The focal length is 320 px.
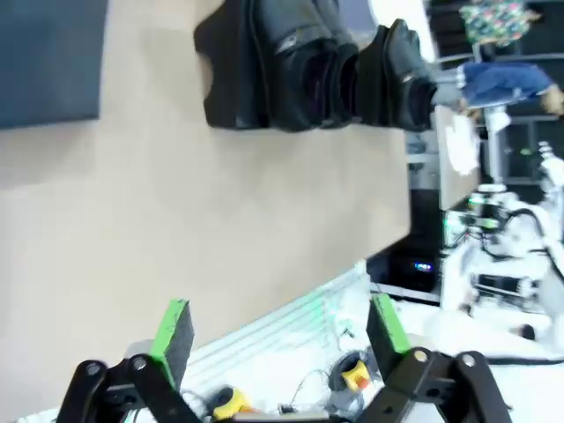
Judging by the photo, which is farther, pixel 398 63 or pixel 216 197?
pixel 398 63

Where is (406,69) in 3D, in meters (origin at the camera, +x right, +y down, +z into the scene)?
(0.280, -0.330, 0.627)

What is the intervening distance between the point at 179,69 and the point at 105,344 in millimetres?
385

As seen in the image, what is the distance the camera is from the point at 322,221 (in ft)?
2.11

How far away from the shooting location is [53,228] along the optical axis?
298mm

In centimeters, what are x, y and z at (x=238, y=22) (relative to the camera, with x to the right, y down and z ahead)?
(-5.6, -25.1, 35.8)

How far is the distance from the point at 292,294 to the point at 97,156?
41.3 centimetres

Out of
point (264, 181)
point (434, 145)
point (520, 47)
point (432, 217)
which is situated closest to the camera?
point (264, 181)

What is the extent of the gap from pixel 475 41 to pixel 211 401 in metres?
3.20

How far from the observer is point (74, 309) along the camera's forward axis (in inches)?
12.41

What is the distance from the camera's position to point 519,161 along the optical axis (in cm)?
383.5

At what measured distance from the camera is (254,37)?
1.235ft

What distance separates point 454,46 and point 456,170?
2.93m

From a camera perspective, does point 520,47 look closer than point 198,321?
No

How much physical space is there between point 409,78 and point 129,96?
22.46 inches

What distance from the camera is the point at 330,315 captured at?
0.91 meters

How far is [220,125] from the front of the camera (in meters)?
0.43

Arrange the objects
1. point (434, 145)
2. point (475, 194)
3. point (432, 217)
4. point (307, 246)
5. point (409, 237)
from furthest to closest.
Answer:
point (475, 194) → point (434, 145) → point (409, 237) → point (432, 217) → point (307, 246)

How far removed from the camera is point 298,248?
597mm

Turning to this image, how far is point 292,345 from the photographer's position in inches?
31.65

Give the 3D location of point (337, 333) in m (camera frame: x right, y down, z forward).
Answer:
(0.166, 0.351, 0.906)

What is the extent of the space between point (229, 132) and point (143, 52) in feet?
0.59
